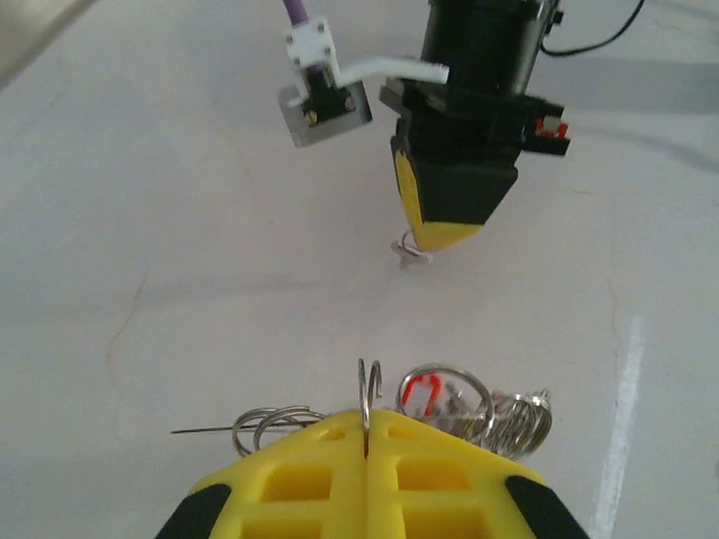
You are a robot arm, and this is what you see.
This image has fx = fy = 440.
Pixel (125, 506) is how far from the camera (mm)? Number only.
278
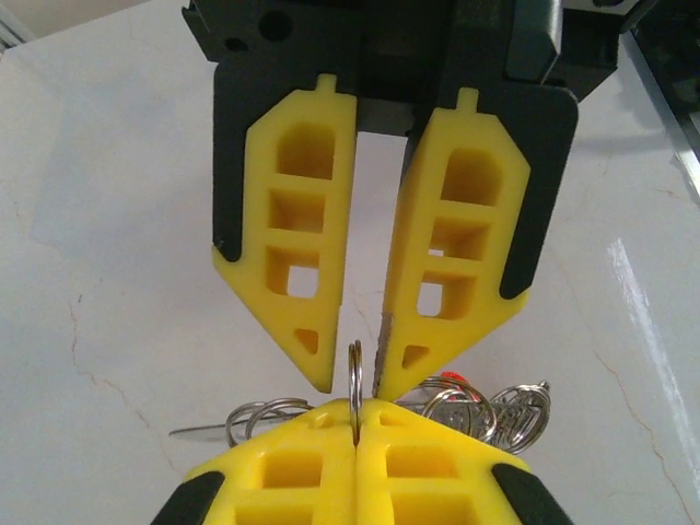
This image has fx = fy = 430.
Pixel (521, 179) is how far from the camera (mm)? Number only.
81
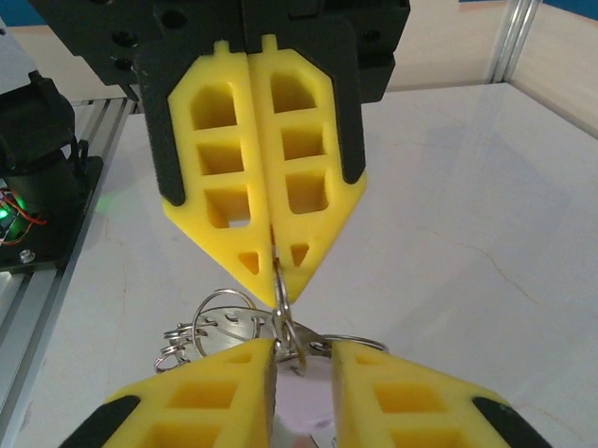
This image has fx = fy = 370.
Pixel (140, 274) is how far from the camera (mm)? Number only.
361
